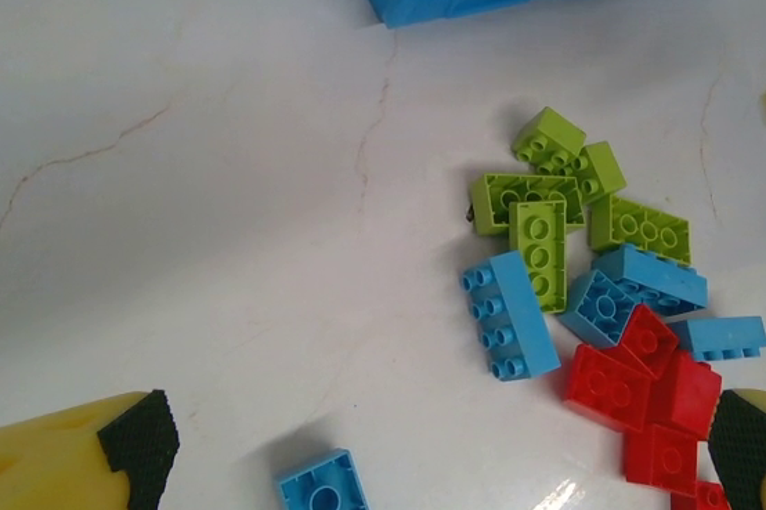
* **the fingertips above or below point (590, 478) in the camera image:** Above.
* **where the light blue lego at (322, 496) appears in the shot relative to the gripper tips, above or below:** Below.
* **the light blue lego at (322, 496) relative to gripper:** Left 47 millimeters / down 131 millimeters / forward 83 millimeters.
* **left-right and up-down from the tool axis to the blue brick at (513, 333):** Right 40 millimeters / down 99 millimeters.
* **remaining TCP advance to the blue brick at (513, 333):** 151 millimeters.
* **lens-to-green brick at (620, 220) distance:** 334 millimeters.
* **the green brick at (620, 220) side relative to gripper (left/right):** Right.
